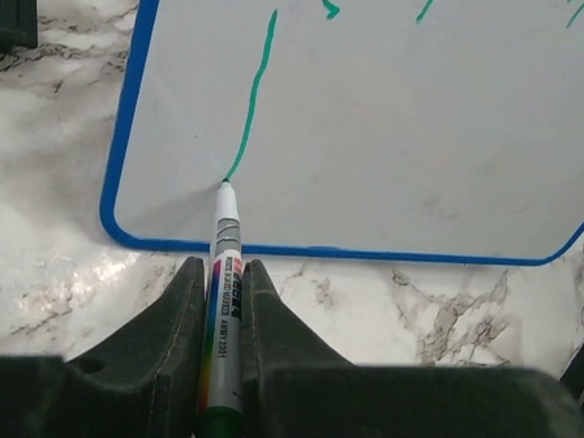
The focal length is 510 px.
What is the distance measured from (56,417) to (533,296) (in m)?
0.405

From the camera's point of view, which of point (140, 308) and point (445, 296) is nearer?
point (140, 308)

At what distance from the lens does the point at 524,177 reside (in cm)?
28.4

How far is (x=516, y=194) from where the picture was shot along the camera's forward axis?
29.0 cm

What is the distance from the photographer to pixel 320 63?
0.195 metres

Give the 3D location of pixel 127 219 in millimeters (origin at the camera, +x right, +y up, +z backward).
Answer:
(-68, 0, -205)

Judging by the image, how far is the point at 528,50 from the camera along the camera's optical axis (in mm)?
230

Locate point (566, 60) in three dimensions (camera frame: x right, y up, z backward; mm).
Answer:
(126, 73, -242)

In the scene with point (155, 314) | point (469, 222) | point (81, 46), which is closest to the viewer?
point (155, 314)

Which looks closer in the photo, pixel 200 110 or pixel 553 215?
pixel 200 110

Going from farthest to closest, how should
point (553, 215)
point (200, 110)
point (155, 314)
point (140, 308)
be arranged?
point (553, 215) > point (140, 308) > point (200, 110) > point (155, 314)

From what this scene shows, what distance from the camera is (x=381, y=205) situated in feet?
0.836

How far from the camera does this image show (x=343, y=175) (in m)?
0.234

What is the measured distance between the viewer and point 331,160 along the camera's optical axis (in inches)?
8.91

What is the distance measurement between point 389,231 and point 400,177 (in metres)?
0.033

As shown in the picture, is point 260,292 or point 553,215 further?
point 553,215

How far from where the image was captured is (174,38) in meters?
0.168

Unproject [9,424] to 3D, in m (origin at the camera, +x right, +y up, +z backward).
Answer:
(-0.019, -0.014, -0.032)

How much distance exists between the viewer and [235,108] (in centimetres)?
19.3

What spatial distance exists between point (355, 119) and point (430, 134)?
0.043m

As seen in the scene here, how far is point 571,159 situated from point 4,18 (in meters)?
0.290

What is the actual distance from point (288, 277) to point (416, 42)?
0.126m

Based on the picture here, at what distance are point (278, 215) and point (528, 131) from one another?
13.4cm
